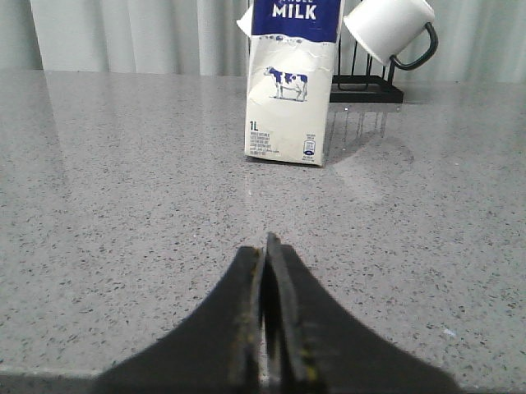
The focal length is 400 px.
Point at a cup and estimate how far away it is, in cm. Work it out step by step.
Position in the image: (384, 26)
Endpoints: (352, 34), (436, 34)
Size in pixels = 436 - 352 = 84 px
Physical size: about 10.7 cm
Depth = focal length * physical size / size in pixels = 400 * 10.7 / 84 = 51.0 cm
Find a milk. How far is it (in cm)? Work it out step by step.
Position in the image: (294, 32)
Endpoints: (248, 73), (330, 82)
Size in pixels = sqrt((330 - 248)^2 + (82 - 73)^2) = 82 px
Physical size: about 7.1 cm
Depth = focal length * physical size / size in pixels = 400 * 7.1 / 82 = 34.6 cm
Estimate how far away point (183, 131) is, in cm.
46.1
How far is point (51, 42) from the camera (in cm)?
73.4
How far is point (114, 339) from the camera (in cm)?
19.0
